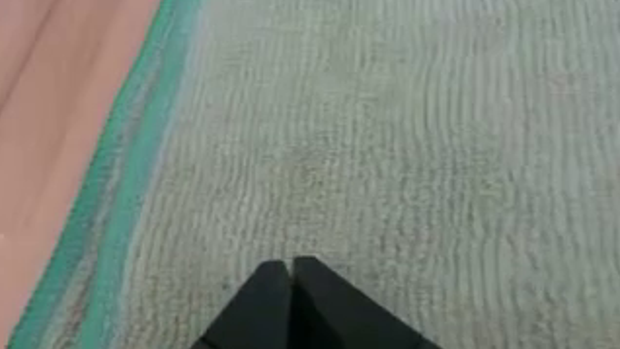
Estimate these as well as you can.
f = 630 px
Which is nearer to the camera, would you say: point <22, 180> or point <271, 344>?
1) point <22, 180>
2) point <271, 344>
2
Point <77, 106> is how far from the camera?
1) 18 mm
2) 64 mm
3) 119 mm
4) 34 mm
3
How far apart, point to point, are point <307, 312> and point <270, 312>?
7 mm
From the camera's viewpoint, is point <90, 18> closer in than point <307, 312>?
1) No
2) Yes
1
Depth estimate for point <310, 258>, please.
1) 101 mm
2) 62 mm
1
